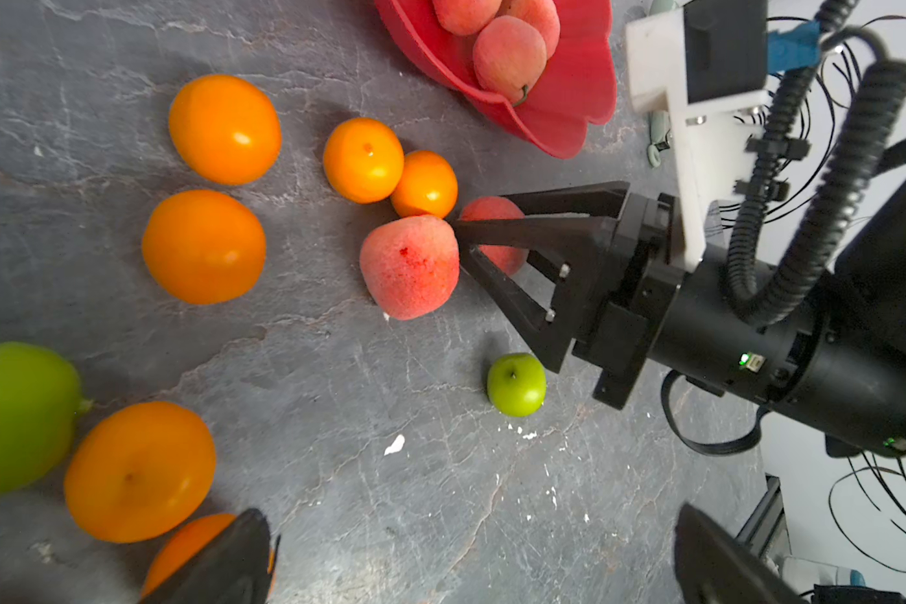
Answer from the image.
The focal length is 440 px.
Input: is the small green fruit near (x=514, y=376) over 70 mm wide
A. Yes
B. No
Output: B
